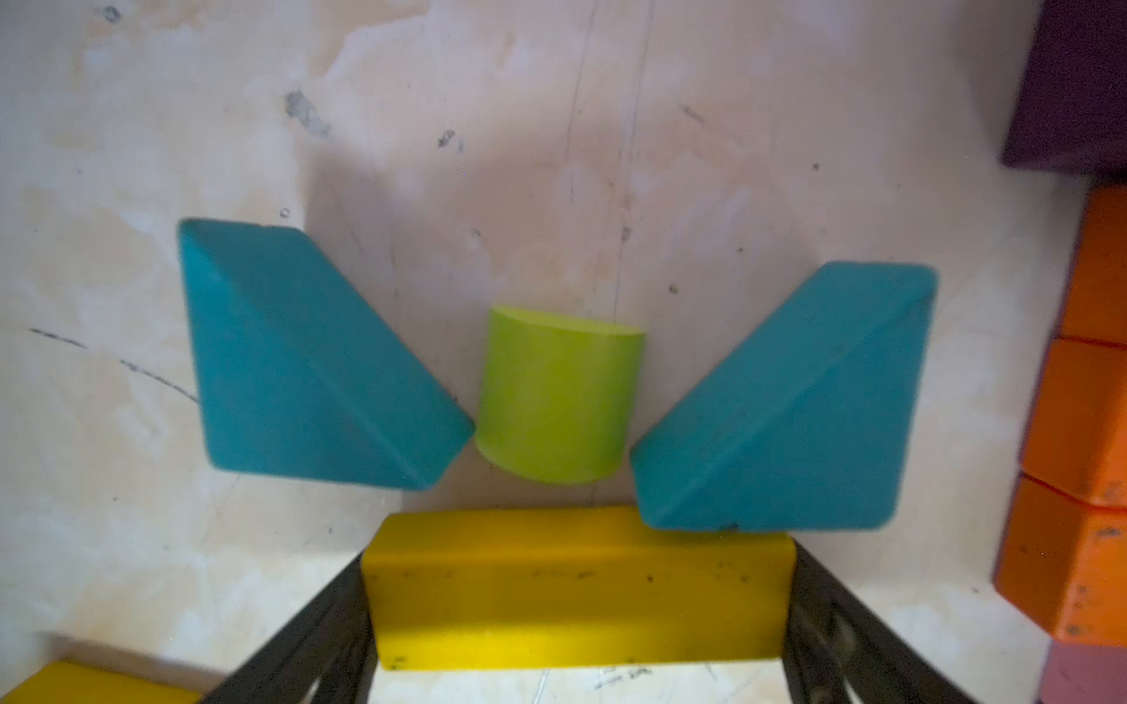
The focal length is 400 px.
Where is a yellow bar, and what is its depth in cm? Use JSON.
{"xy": [579, 609], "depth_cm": 8.2}
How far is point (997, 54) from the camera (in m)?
0.078
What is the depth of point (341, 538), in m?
0.106
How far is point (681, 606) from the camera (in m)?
0.082
